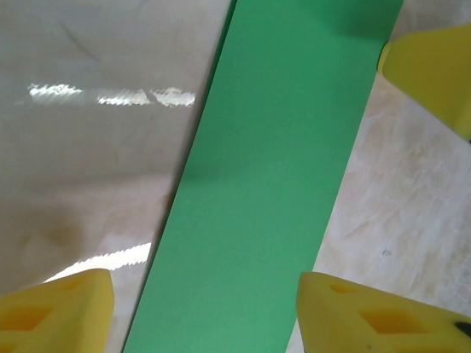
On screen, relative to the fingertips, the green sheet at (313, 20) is higher.
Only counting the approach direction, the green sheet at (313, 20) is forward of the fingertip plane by 73 millimetres.
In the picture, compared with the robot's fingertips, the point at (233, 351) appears lower.
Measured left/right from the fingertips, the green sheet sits 42 millimetres right.
